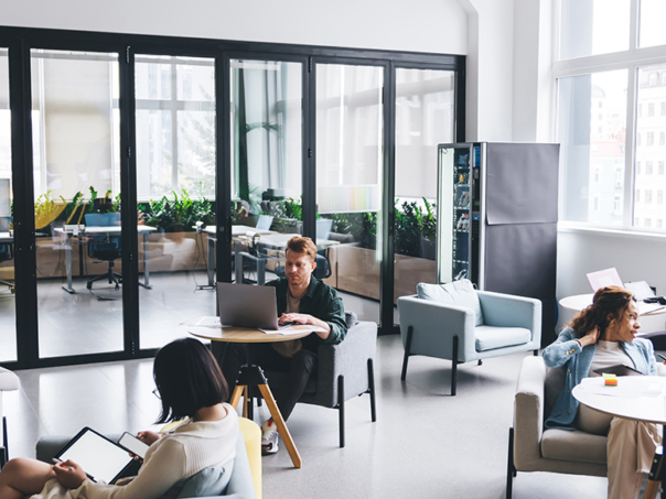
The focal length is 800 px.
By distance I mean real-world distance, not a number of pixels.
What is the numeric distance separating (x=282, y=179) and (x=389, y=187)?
1193 mm

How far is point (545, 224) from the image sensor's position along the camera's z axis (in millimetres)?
8033

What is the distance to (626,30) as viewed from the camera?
25.3 feet

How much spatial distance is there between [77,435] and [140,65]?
440 cm

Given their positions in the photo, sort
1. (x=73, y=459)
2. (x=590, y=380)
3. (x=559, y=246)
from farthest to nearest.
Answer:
(x=559, y=246), (x=590, y=380), (x=73, y=459)

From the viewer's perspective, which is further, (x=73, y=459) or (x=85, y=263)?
(x=85, y=263)

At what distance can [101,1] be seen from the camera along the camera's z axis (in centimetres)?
662

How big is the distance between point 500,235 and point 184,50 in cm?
341

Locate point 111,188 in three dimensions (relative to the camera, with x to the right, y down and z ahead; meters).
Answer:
(-1.93, -0.53, 6.95)

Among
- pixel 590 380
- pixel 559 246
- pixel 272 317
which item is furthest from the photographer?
pixel 559 246

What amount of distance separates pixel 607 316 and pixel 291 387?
74.9 inches

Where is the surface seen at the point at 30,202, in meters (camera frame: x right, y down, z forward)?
(-2.52, -0.40, 6.63)

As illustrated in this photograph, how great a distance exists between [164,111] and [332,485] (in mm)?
3980

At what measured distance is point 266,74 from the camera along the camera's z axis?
745 cm

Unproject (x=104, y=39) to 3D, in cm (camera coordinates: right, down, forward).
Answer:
(-193, -178, 672)

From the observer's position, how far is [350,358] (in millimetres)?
5047

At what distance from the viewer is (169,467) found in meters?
2.55

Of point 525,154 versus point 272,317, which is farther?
point 525,154

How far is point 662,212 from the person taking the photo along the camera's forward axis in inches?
296

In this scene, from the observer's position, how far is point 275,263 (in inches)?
299

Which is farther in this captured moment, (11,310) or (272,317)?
(11,310)

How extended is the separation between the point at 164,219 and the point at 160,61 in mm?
1401

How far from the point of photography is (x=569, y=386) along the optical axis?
3.98 m
